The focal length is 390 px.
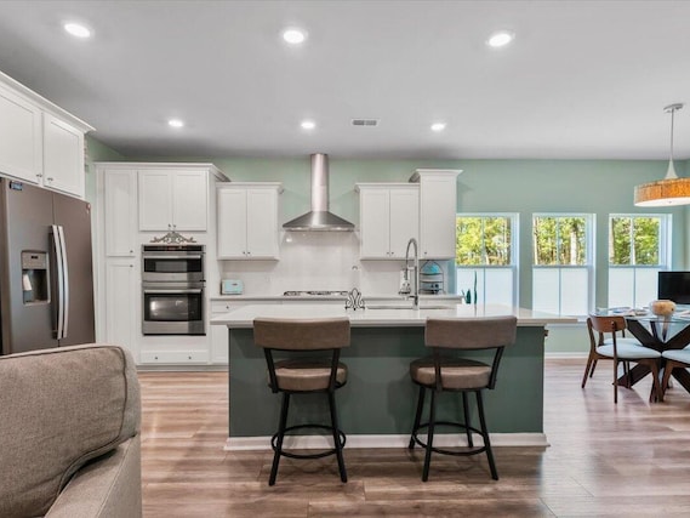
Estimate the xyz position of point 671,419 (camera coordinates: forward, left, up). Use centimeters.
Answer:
(329, -270, -133)

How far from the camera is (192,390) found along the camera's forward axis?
13.2 feet

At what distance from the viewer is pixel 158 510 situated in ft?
6.71

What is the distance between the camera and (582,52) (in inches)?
107

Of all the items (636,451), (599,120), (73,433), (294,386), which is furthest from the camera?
(599,120)

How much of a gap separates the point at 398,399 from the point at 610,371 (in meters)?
3.47

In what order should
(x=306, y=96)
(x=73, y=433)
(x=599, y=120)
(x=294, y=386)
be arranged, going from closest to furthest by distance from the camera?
(x=73, y=433) < (x=294, y=386) < (x=306, y=96) < (x=599, y=120)

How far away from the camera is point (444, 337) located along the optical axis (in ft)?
7.38

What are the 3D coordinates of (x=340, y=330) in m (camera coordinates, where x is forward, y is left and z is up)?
(2.21, 0.03, -0.40)

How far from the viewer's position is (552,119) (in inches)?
158

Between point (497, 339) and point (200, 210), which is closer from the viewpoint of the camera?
point (497, 339)

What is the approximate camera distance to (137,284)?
4.61 m

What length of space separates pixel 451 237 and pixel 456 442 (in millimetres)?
2881

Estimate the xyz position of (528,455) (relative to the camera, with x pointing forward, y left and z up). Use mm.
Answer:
(2621, -1211, -1301)

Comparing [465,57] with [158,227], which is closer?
[465,57]

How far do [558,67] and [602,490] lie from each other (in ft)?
9.26

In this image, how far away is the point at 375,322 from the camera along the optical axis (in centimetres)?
249

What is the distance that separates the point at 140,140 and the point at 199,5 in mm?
2906

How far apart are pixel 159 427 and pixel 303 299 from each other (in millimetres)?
2104

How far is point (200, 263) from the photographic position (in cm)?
470

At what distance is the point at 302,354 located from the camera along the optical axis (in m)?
2.67

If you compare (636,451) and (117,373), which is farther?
(636,451)

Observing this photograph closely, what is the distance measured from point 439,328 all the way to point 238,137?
342 centimetres
